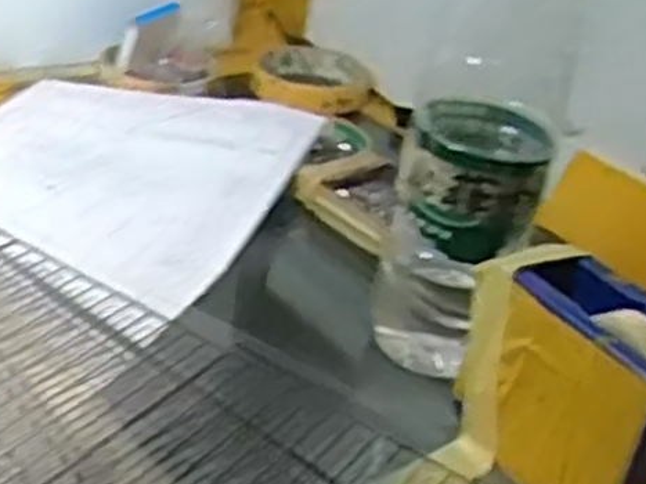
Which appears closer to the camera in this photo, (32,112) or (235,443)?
(235,443)

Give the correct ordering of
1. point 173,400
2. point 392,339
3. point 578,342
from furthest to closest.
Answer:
point 392,339
point 173,400
point 578,342

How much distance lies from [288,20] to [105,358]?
0.477 metres

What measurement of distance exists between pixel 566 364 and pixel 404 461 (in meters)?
0.082

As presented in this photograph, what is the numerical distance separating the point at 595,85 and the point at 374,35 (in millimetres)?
163

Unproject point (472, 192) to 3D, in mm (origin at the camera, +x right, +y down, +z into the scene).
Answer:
(62, -21, 448)

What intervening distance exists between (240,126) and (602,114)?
244mm

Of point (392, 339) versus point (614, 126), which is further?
point (614, 126)

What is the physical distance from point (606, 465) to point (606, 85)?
14.62 inches

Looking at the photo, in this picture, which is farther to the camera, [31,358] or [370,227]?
[370,227]

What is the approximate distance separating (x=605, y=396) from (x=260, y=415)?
0.141m

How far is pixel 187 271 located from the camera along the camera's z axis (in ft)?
1.776

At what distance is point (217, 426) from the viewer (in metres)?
0.437

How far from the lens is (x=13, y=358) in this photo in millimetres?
457

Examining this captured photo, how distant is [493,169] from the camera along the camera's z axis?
443mm

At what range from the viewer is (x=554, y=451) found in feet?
1.393

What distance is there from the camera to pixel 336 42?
2.746ft

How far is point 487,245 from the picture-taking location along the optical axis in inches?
18.37

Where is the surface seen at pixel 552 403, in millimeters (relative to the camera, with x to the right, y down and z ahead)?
(88, 62, 420)

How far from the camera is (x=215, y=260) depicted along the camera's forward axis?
1.811 feet

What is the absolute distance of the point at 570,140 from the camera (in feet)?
2.207

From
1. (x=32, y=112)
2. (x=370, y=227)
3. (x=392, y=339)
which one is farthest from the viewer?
(x=32, y=112)

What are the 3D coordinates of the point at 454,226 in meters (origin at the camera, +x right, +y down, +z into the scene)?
(0.055, -0.007, 0.457)
